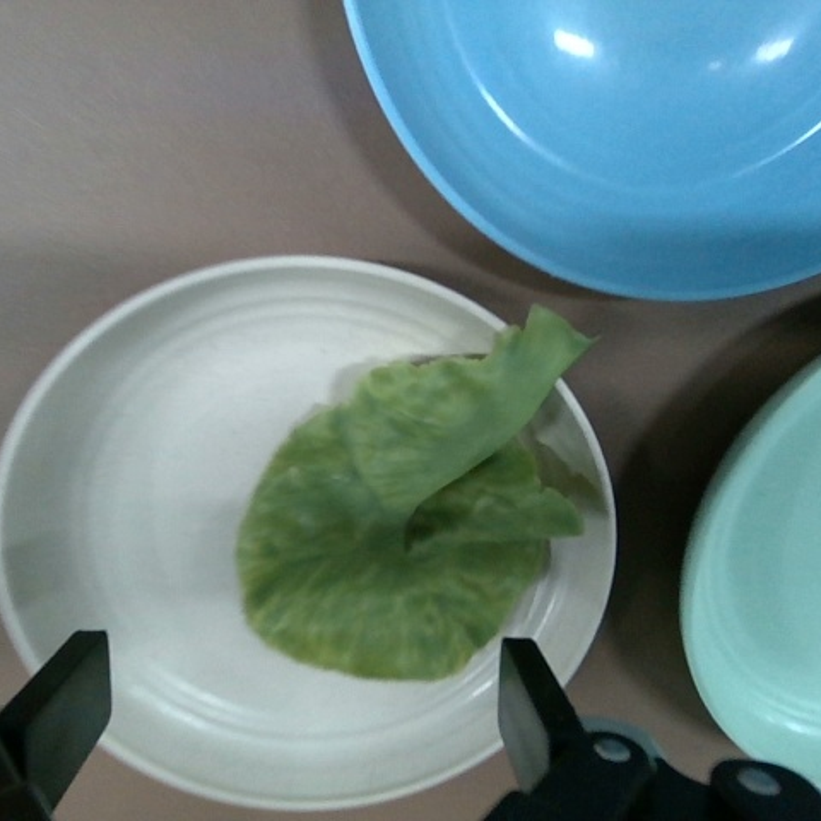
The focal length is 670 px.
Prompt: If the blue plate at pixel x=659, y=149 were pushed a little toward the left edge of the frame, would it get farther from the centre?
Response: No.

Prompt: Which way should the camera turn, right or left, for the blue plate at pixel x=659, y=149 to leave the frame before whatever is at the centre of the current view does?
Response: Left.

